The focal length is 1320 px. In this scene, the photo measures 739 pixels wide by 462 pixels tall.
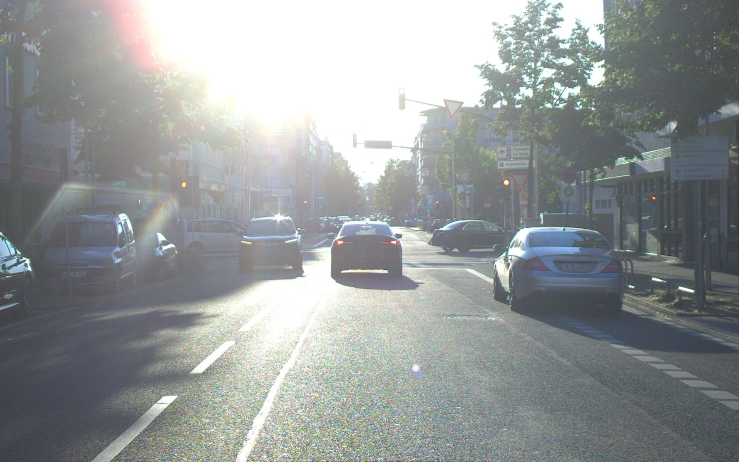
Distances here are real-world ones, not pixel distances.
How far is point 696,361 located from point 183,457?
25.3 ft

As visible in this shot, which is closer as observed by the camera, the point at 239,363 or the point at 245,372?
the point at 245,372

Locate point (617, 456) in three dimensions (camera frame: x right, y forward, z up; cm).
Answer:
(160, 843, -146)

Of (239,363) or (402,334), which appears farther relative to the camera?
(402,334)

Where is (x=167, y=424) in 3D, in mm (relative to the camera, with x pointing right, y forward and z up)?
(-1435, 9482, -1417)

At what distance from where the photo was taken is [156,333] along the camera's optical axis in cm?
1666

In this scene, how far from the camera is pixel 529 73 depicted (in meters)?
44.7

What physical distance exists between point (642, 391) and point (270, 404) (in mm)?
3388

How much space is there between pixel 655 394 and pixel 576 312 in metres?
10.2

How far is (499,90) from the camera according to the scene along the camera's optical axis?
45.3 metres

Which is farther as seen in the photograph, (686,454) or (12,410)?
(12,410)

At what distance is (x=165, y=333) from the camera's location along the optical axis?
16794 mm

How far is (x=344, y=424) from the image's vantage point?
9.24 meters

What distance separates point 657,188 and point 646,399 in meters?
36.6

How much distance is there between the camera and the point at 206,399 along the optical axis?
10.6 meters

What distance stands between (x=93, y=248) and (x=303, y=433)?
19.6 metres

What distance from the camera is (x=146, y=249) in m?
30.7

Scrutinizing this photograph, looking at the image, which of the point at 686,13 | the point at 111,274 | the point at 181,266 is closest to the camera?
the point at 686,13

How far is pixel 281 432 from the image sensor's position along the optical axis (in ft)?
29.5

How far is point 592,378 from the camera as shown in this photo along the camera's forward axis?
40.6 feet

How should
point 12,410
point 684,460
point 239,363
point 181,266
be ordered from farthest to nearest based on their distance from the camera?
point 181,266 → point 239,363 → point 12,410 → point 684,460

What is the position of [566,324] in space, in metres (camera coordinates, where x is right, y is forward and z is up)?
(2.84, 18.83, -1.39)

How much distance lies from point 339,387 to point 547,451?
3114mm
